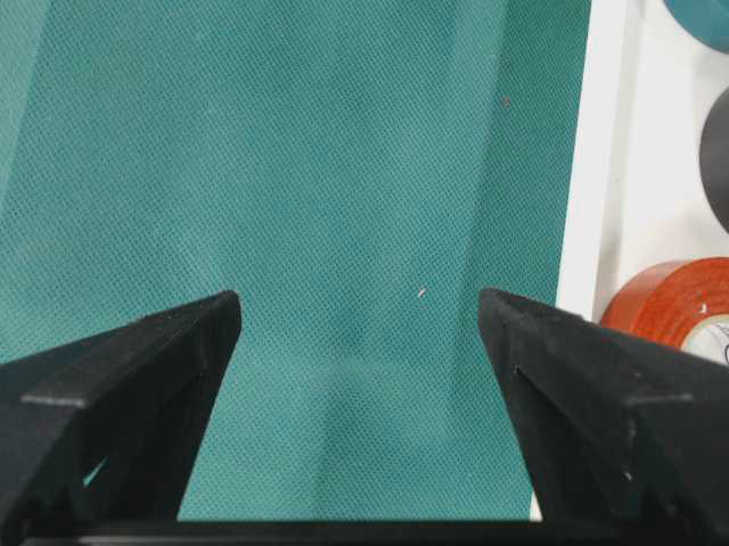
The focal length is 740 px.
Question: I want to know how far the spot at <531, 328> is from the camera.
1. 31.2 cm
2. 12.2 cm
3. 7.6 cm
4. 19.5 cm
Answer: 2

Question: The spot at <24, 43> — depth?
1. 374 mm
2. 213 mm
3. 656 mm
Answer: 2

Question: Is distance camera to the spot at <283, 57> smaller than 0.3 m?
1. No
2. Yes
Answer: 2

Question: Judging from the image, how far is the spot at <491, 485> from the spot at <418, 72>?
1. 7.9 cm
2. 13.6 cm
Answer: 2

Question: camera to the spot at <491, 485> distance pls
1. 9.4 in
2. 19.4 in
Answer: 1

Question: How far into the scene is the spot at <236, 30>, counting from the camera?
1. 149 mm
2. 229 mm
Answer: 2

